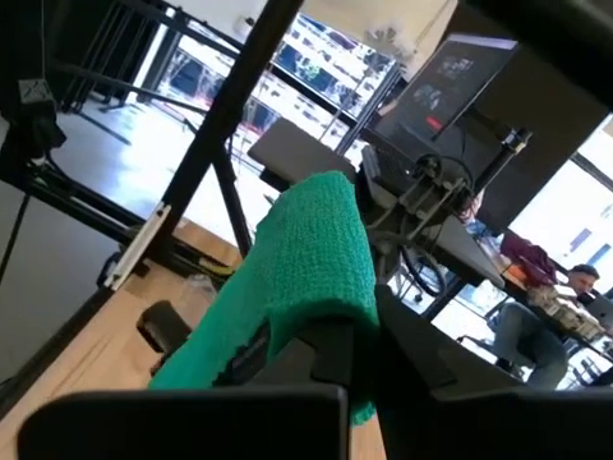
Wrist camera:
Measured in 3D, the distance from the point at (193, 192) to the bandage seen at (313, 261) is 0.60 meters.
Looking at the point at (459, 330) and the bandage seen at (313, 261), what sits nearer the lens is the bandage seen at (313, 261).
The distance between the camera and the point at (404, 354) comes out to 0.07 meters.
